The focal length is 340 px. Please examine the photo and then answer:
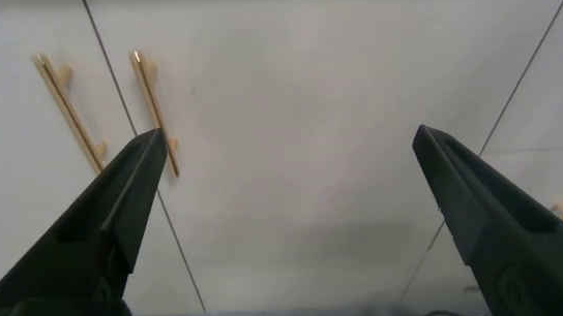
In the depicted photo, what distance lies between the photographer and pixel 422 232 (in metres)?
0.549

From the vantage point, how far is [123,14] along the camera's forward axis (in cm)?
25.6

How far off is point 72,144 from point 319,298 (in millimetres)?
581

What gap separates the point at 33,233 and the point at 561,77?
0.671 m

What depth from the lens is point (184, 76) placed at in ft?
0.996

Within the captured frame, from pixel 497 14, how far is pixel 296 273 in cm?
49.7

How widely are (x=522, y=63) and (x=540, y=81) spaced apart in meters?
0.039

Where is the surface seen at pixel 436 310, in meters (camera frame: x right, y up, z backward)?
(0.387, -0.382, -0.863)

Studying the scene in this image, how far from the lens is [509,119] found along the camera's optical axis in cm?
38.4

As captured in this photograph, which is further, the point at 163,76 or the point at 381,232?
the point at 381,232

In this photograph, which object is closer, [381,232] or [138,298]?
[381,232]

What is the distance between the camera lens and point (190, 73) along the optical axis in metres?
0.301

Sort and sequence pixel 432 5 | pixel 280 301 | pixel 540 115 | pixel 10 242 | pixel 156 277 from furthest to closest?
1. pixel 280 301
2. pixel 156 277
3. pixel 10 242
4. pixel 540 115
5. pixel 432 5

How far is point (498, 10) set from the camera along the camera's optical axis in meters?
0.287

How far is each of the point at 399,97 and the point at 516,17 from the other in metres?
0.114

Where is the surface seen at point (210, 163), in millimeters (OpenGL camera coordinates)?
(-83, -6, -391)

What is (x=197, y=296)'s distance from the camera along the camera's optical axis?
2.192 ft

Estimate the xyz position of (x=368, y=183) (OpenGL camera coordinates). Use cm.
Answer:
(11.3, -3.3, -44.4)

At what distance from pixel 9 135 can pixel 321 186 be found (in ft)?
1.159

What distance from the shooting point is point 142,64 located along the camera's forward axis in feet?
0.906

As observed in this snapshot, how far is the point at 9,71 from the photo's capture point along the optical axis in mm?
281

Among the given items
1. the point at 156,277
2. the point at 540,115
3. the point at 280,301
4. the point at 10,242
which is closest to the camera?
the point at 540,115
